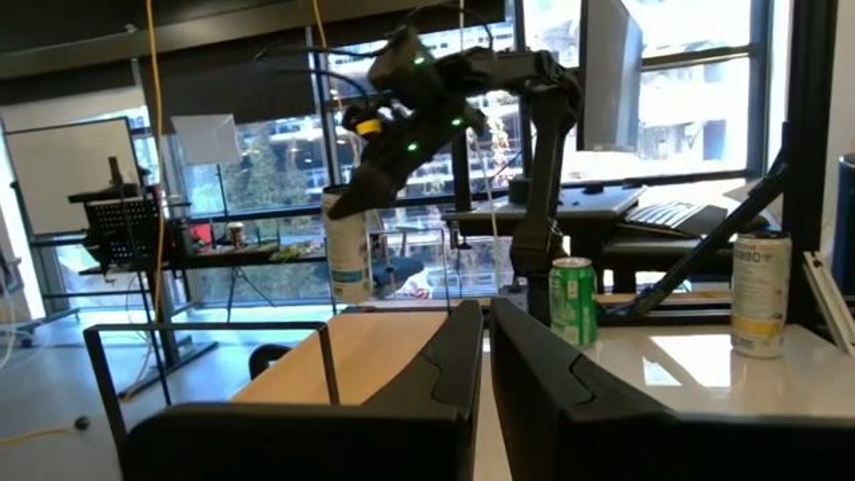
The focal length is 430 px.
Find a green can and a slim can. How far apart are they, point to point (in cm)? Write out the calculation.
Green can: at (571, 274), depth ≈ 59.7 cm
Slim can: at (764, 247), depth ≈ 51.7 cm
Difference in the image plane ≈ 21.4 cm
Depth difference = 59.7 - 51.7 = 8.0 cm
Distance = √(difference in the image plane² + depth difference²) = √(21.4² + 8.0²) = 22.8 cm
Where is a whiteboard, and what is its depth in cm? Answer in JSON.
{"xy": [58, 154], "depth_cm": 305.3}
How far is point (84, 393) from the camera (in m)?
2.49
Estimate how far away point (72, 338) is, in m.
3.42
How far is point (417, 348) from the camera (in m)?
0.56
